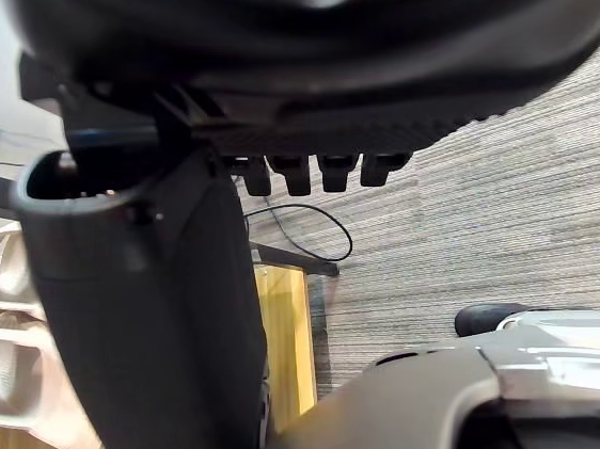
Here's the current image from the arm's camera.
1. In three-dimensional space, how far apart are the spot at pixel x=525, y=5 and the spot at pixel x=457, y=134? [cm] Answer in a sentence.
The direct distance between the spot at pixel x=525, y=5 and the spot at pixel x=457, y=134 works out to 61.8 centimetres.
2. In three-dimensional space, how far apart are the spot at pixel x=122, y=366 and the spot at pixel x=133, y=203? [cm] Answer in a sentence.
The direct distance between the spot at pixel x=122, y=366 and the spot at pixel x=133, y=203 works out to 2.8 centimetres.
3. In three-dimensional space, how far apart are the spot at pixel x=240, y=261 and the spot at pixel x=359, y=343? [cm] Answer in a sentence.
The direct distance between the spot at pixel x=240, y=261 and the spot at pixel x=359, y=343 works out to 58.6 centimetres.
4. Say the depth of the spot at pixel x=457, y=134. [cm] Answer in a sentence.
The spot at pixel x=457, y=134 lies at roughly 58.7 centimetres from the camera.
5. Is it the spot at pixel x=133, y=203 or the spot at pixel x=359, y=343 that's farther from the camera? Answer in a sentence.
Looking at the spot at pixel x=133, y=203 and the spot at pixel x=359, y=343, the one further back is the spot at pixel x=359, y=343.
